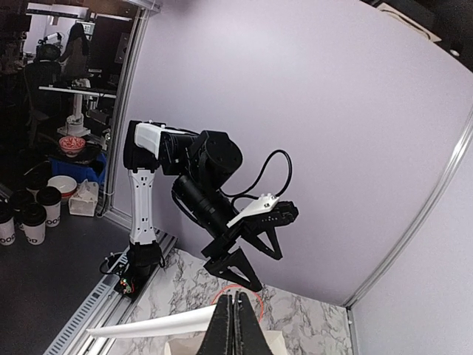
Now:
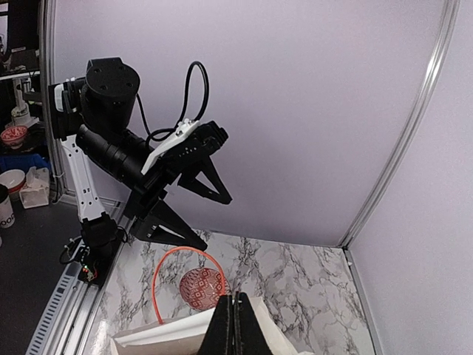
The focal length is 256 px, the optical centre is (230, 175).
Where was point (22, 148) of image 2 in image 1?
[77, 158]
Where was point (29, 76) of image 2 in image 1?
[98, 96]
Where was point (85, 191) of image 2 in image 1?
[143, 219]
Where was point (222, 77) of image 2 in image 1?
[276, 147]
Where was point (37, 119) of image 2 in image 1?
[88, 131]
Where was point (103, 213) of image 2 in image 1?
[154, 241]
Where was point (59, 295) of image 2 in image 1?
[94, 299]
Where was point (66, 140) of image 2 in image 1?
[137, 173]
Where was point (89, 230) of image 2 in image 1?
[139, 252]
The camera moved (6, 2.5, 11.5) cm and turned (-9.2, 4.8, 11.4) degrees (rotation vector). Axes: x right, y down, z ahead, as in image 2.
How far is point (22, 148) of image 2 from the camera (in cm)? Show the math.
Same point in image 1: (77, 158)
Lens distortion: too large to triangulate
Depth ~ 71.3 cm
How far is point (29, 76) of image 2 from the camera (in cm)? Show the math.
Same point in image 1: (98, 96)
Lens distortion: too large to triangulate
Depth ~ 65.3 cm
